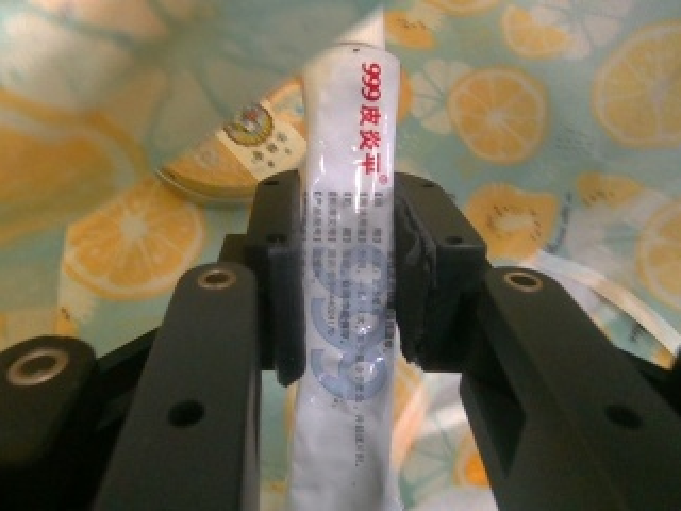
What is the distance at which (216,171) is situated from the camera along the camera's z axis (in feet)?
0.52

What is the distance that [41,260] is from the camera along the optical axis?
0.15 metres

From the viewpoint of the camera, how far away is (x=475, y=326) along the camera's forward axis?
0.08 metres

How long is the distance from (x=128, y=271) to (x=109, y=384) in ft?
0.34

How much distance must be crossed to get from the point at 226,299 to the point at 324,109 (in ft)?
0.14

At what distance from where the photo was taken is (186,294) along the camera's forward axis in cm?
7.3

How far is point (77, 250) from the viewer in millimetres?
158

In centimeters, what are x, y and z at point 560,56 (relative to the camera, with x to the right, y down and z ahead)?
(10.5, -9.5, 22.6)

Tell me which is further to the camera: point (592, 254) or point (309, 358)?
point (592, 254)

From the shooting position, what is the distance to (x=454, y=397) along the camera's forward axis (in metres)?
0.18

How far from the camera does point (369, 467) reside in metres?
0.09

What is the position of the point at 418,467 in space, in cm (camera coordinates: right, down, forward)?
(2.9, 7.9, 17.3)

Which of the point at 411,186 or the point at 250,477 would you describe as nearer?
the point at 250,477

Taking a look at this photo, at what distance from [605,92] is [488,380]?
0.19m

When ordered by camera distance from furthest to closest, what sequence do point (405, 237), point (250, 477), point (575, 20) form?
point (575, 20), point (405, 237), point (250, 477)

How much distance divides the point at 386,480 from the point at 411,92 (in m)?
0.17

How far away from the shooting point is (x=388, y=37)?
0.22 m

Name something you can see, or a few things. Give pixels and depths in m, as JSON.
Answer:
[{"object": "white tube", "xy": [345, 128], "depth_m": 0.091}, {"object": "round labelled tin", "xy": [228, 160], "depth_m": 0.161}]
